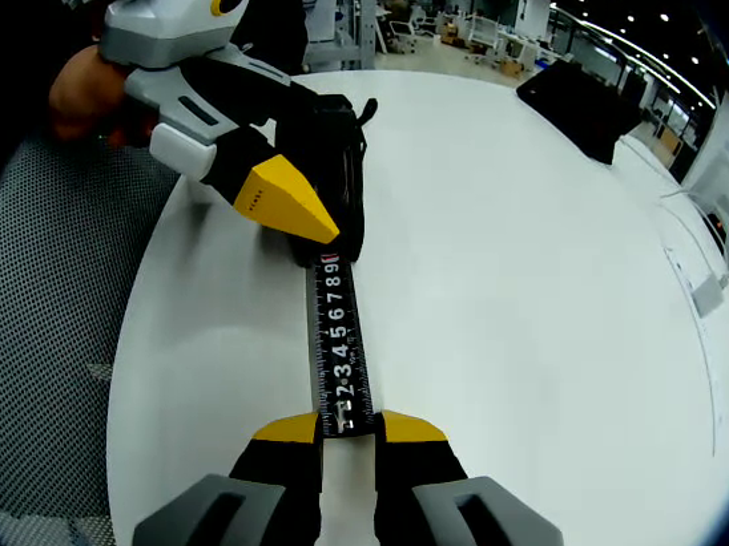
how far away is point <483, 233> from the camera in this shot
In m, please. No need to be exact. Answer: 0.19m
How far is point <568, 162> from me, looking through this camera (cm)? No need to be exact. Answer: 27cm
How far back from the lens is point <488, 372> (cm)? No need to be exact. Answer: 13cm
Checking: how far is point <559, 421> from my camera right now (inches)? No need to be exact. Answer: 5in
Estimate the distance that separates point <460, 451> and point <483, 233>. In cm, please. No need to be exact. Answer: 15cm
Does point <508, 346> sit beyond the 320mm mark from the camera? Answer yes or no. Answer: No
